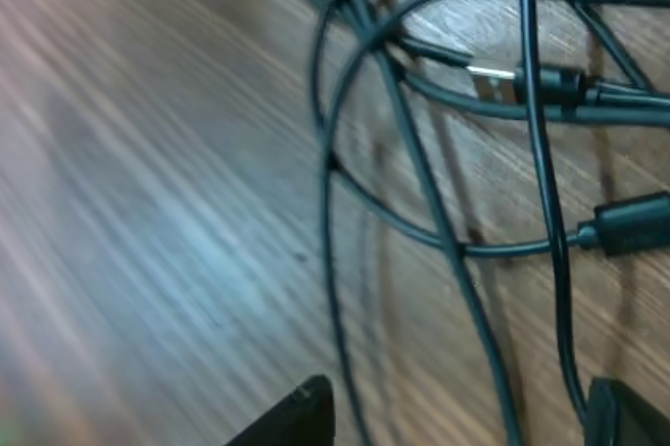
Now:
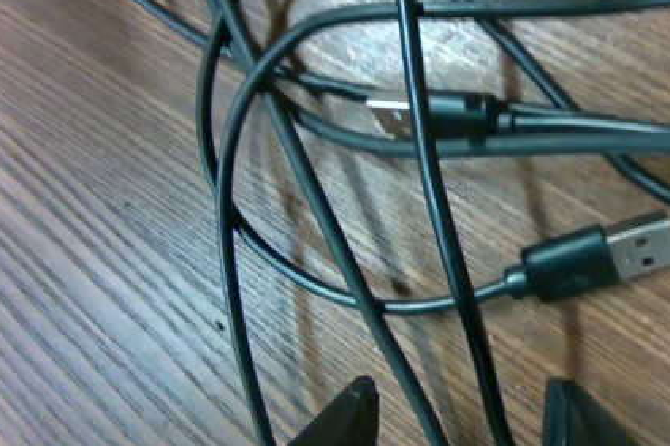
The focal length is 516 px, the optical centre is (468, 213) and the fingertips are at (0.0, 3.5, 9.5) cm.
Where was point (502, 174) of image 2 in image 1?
[578, 142]
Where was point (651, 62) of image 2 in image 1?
out of view
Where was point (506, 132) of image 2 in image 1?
[592, 103]
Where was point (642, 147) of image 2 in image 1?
out of view
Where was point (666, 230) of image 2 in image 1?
out of view
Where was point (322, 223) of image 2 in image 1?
[420, 172]
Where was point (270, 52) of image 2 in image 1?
[385, 17]
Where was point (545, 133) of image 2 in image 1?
[627, 107]
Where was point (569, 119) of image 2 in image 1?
[648, 97]
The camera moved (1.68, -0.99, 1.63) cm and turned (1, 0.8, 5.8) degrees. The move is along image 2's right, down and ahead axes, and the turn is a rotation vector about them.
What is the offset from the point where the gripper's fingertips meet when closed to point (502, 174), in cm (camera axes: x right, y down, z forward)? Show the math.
Match in image 1: (578, 142)
Lens distortion: small
Without the rotation = (578, 142) rotated by (-1, -0.8, -5.8) degrees = (563, 141)
Shift in x = 563 - 502 = 61 px
Pixels from centre = 563 - 468 = 95 px
Depth = (focal length * move right - pixels from centre * move ahead) / shift = (516 * 1.68 - 95 * 1.63) / 61 = (866.88 - 154.85) / 61 = 712.03 / 61 = 11.7 cm
Right of the camera = (x - centre x) * depth / focal length = (502 - 468) * 11.7 / 516 = 0.8 cm
Down from the camera = (y - centre y) * depth / focal length = (174 - 213) * 11.7 / 516 = -0.9 cm
Offset = (right, down, depth) - fingertips = (0.8, -0.9, 11.7) - (0.0, 3.5, 9.5) = (0.8, -4.4, 2.2) cm
Would closing now pinch that exact spot? no
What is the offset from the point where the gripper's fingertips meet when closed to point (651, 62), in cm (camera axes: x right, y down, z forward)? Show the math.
Match in image 1: out of view, so can't triangulate
Depth by eye ~ 10.7 cm
Right of the camera = (x - centre x) * depth / focal length = (651 - 468) * 10.7 / 516 = 3.8 cm
Down from the camera = (y - centre y) * depth / focal length = (62 - 213) * 10.7 / 516 = -3.1 cm
Offset = (right, down, depth) - fingertips = (3.8, -3.1, 10.7) - (0.0, 3.5, 9.5) = (3.8, -6.6, 1.2) cm
Would closing now pinch that exact spot? no
